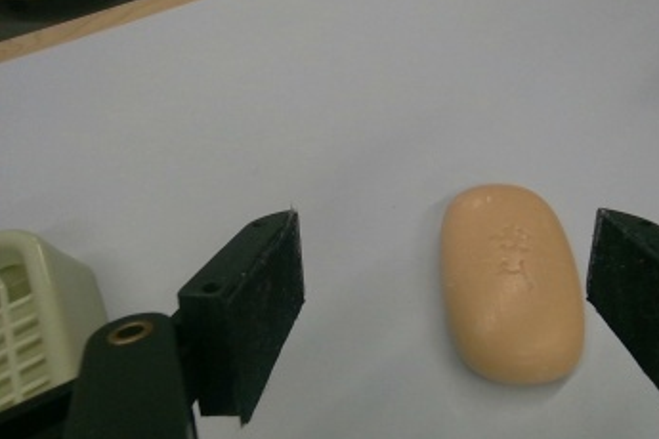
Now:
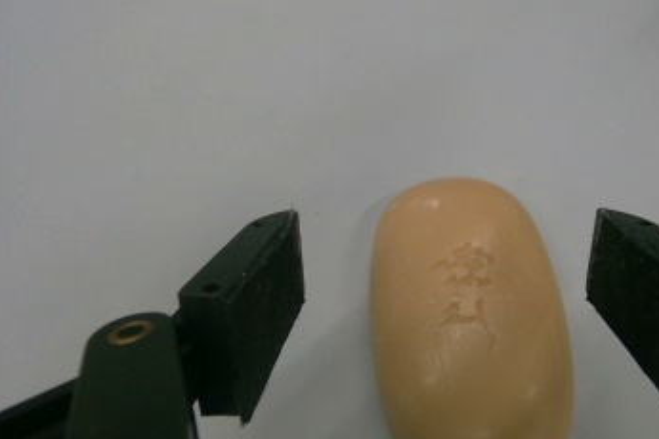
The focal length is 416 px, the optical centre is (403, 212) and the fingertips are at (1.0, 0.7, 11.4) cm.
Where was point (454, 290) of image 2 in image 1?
[504, 253]
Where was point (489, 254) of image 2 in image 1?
[527, 233]
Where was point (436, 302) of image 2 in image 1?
[491, 261]
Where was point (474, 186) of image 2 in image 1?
[515, 189]
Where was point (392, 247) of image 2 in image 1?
[457, 227]
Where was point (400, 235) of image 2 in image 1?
[463, 219]
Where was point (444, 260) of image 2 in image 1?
[496, 235]
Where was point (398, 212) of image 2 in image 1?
[461, 204]
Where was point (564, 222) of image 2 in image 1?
[574, 225]
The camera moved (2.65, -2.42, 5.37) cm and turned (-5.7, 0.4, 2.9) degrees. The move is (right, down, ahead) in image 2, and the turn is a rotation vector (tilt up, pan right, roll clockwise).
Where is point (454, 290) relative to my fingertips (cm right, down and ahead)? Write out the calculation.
Same point in image 1: (504, 253)
Lens distortion: small
Without the rotation = (504, 253) rotated by (5.7, -0.4, -2.9) degrees = (501, 206)
Shift in y = 206 − 290 = -84 px
Pixels from centre = 206 − 212 = -6 px
Depth = (focal length × move down − pixels from centre × move ahead) / shift = (416 × (-2.42) − (-6) × 5.37) / (-84) = (-1006.72 − (-32.22)) / (-84) = -974.5 / (-84) = 11.6 cm
Right of the camera = (x − centre x) × depth / focal length = (454 − 403) × 11.6 / 416 = 1.4 cm
Down from the camera = (y − centre y) × depth / focal length = (290 − 212) × 11.6 / 416 = 2.2 cm
Offset = (right, down, depth) − fingertips = (1.4, 2.2, 11.6) − (1.0, 0.7, 11.4) = (0.4, 1.5, 0.2) cm
Is that point where the fingertips would close? maybe
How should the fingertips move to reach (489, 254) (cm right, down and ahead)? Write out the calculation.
Same point in image 1: (527, 233)
Lens distortion: small
Without the rotation = (527, 233) rotated by (5.7, -0.4, -2.9) degrees = (524, 185)
Shift in y = 185 − 254 = -69 px
Pixels from centre = 185 − 212 = -27 px
Depth = (focal length × move down − pixels from centre × move ahead) / shift = (416 × (-2.42) − (-27) × 5.37) / (-69) = (-1006.72 − (-144.99)) / (-69) = -861.73 / (-69) = 12.5 cm
Right of the camera = (x − centre x) × depth / focal length = (489 − 403) × 12.5 / 416 = 2.6 cm
Down from the camera = (y − centre y) × depth / focal length = (254 − 212) × 12.5 / 416 = 1.3 cm
Offset = (right, down, depth) − fingertips = (2.6, 1.3, 12.5) − (1.0, 0.7, 11.4) = (1.6, 0.6, 1.1) cm
Is that point where the fingertips would close? maybe
